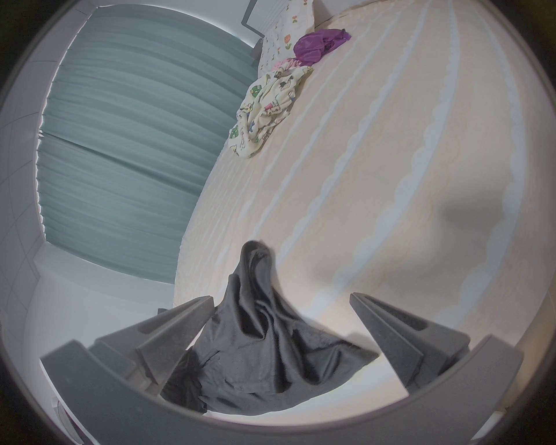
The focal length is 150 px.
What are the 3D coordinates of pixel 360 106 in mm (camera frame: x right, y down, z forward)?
(105, -148, 144)

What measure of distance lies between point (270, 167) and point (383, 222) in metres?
0.22

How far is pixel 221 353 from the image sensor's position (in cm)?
20.3

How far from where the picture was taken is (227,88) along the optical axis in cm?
108.6

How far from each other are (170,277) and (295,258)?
2.68 m

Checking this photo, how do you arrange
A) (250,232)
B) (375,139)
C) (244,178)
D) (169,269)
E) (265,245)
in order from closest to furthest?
1. (375,139)
2. (265,245)
3. (250,232)
4. (244,178)
5. (169,269)

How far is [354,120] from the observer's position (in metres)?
0.15

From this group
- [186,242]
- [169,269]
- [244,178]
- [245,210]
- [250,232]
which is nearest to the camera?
[250,232]

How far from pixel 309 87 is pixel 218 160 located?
35.62 inches

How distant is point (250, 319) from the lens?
0.17 m

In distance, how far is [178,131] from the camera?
1135 millimetres

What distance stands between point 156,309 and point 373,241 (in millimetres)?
2743

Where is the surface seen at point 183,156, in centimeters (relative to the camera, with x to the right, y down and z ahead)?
(-95.6, -67.4, 128.8)

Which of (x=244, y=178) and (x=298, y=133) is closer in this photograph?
(x=298, y=133)

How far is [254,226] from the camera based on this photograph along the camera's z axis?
10.10 inches

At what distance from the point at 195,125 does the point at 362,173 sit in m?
1.63

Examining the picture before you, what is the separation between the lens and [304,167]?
0.647 feet

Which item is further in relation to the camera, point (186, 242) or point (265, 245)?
point (186, 242)

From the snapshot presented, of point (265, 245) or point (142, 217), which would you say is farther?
point (142, 217)

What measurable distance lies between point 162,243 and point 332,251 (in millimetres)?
2226

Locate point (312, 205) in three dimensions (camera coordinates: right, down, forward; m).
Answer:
(0.040, -0.020, 0.167)

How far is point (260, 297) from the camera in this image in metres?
0.17

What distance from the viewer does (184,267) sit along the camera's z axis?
77.6cm
